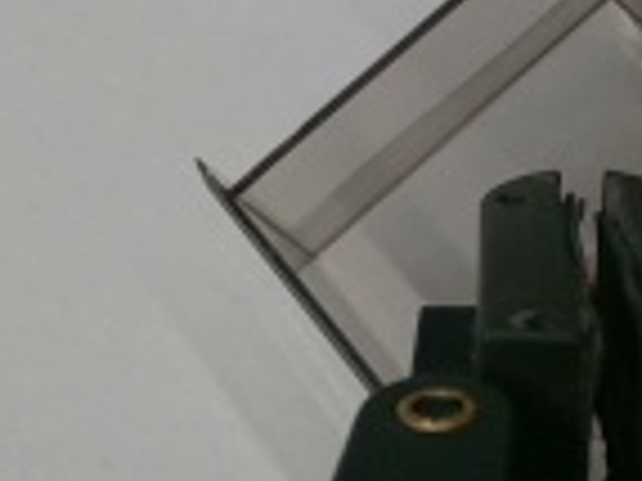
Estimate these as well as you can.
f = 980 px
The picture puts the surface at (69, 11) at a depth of 22.9cm.
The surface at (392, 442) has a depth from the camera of 6.9cm.
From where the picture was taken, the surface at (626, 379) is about 8.1cm away.
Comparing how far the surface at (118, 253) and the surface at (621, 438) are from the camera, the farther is the surface at (118, 253).
